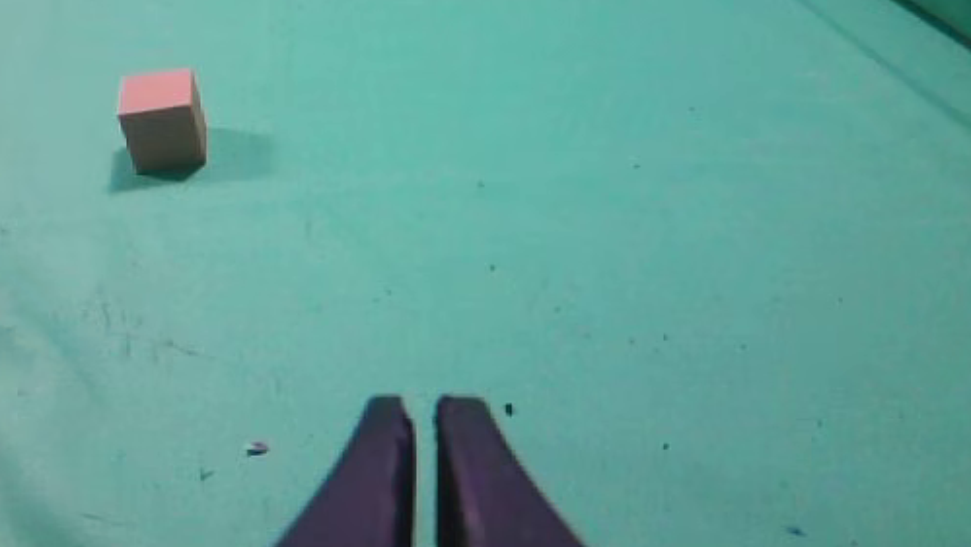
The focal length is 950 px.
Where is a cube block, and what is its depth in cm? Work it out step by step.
Pixel: (160, 104)
Opposite edges: (157, 72), (167, 168)
Size in pixels = sqrt((167 - 157)^2 + (168 - 72)^2) = 97 px
Real size: about 4.3 cm
Distance from the camera = focal length * real size / size in pixels = 950 * 4.3 / 97 = 42.1 cm
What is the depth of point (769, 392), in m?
0.299
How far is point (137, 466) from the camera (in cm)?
29.3
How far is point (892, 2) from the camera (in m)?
0.481
